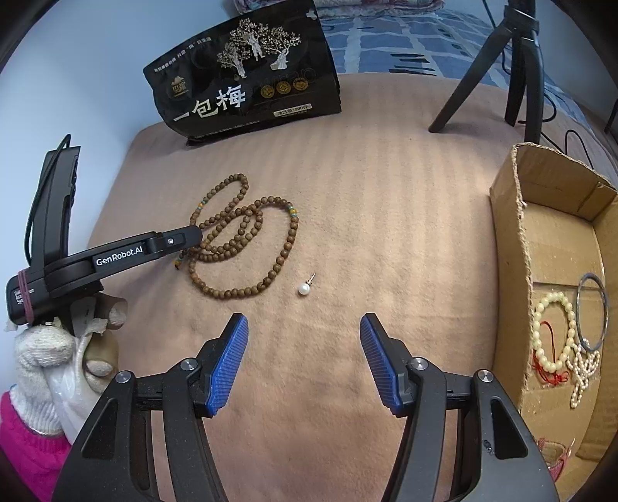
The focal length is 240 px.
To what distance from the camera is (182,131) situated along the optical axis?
272mm

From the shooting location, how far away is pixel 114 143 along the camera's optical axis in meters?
0.35

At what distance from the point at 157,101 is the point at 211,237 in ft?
0.73

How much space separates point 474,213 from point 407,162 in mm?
78

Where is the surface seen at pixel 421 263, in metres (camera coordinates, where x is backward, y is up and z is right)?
(-0.158, -0.005, 0.086)

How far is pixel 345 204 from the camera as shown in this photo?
194 mm

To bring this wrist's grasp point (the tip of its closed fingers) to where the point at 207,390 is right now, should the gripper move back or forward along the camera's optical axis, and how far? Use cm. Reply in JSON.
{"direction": "back", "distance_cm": 6.4}

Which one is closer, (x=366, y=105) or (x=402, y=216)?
(x=402, y=216)

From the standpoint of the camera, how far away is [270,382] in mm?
157

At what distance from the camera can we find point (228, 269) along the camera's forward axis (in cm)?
20.4

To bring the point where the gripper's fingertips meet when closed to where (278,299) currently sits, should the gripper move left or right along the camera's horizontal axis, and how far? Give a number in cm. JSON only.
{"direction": "left", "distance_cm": 2.0}

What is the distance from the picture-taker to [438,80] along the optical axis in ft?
0.74

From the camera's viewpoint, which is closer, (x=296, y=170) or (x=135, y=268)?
(x=296, y=170)

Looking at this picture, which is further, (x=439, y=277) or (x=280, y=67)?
(x=280, y=67)

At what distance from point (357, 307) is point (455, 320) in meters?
0.07

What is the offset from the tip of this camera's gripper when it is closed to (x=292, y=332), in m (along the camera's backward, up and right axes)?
(-0.038, -0.018, -0.009)

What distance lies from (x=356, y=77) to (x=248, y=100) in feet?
0.54

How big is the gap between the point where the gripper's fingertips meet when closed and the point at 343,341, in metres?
0.04

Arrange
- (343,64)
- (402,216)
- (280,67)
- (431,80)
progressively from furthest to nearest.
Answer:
(343,64), (431,80), (280,67), (402,216)

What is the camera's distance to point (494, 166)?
0.17m

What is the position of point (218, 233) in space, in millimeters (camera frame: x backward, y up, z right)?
(-222, 23, -83)

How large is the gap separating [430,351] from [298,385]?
9.5 centimetres

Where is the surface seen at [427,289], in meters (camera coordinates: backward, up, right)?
(-0.150, -0.023, 0.087)

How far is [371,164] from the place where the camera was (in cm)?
20.3

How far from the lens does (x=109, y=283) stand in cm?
25.8

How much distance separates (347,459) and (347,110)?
0.34 m

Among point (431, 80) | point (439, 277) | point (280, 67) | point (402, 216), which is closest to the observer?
point (439, 277)
